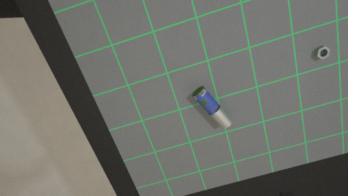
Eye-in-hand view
**Question:** Which of the nut seen at (x=325, y=53) or the point at (x=20, y=141) is the shorter distance from the camera? Answer in a sentence.
**Answer:** I'd say the nut seen at (x=325, y=53).

**Question:** Find the depth of the battery seen at (x=212, y=107). Answer in a sentence.
**Answer:** That's 32.2 centimeters.

**Question:** does the camera sit more than 14 centimeters from the point at (x=41, y=15)
True or false?
**Answer:** True.

**Question:** distance camera the point at (x=246, y=5)
Answer in a sentence.
**Answer:** It's roughly 29.5 centimeters from the lens.

**Question:** distance from camera to the point at (x=218, y=0)? Tell me briefly.
**Answer:** 29.2 centimeters.

